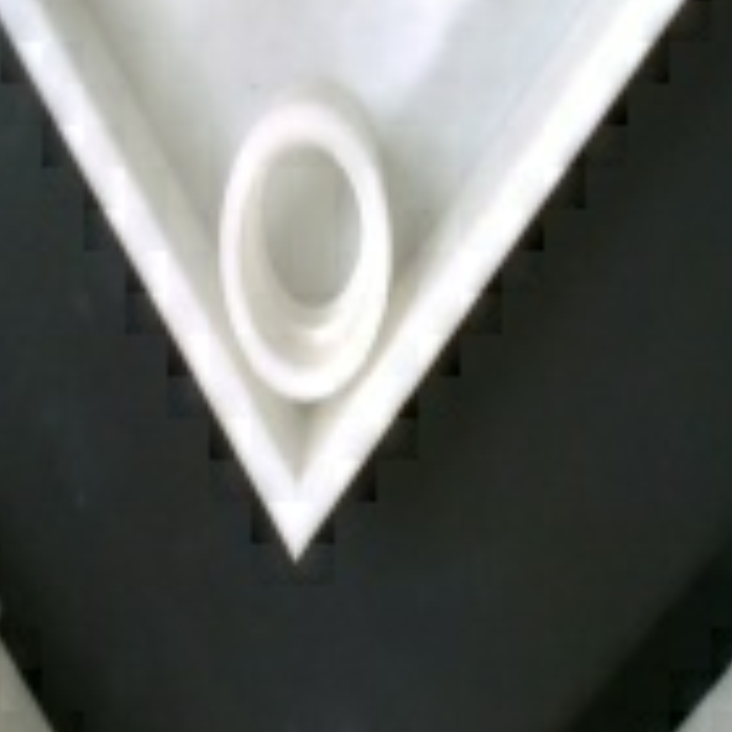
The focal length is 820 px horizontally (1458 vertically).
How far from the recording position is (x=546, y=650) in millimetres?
201

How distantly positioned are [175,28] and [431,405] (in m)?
0.073

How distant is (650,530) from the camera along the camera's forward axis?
0.197 m

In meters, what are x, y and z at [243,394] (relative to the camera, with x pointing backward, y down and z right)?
(-0.167, 0.003, -0.025)

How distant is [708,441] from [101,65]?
0.144m

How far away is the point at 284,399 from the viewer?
0.594 ft

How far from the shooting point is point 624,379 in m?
0.192

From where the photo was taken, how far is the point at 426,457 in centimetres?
19.3

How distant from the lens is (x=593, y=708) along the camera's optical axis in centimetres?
20.4

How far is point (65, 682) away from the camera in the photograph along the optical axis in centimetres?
20.0

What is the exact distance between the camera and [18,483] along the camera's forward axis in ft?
0.630

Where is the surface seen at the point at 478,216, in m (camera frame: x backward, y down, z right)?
(-0.174, -0.018, 0.024)

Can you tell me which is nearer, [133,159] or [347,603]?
[133,159]

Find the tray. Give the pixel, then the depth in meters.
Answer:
(577, 18), 0.179 meters

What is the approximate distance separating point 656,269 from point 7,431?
0.149m

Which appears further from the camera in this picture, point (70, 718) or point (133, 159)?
point (70, 718)

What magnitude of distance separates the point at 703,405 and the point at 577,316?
3.3 cm
